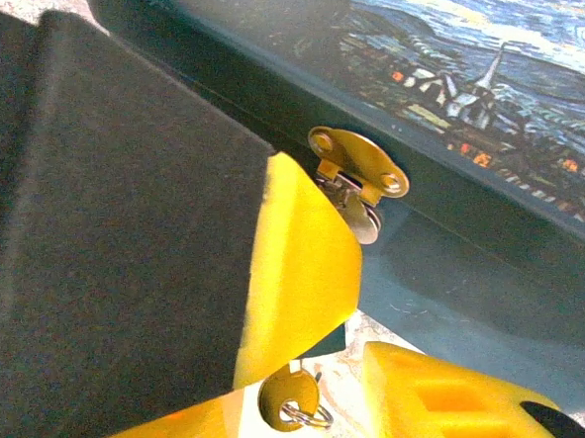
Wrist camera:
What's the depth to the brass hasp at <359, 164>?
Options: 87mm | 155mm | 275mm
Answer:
87mm
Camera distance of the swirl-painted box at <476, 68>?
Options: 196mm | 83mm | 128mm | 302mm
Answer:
83mm
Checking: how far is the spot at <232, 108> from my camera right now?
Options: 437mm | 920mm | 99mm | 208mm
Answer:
99mm
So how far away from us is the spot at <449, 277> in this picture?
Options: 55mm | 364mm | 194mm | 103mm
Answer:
103mm
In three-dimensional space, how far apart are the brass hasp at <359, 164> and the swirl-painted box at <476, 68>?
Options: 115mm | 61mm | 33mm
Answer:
33mm
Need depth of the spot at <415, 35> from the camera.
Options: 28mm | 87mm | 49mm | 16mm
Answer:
87mm
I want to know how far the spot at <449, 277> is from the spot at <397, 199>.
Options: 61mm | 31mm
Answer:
31mm
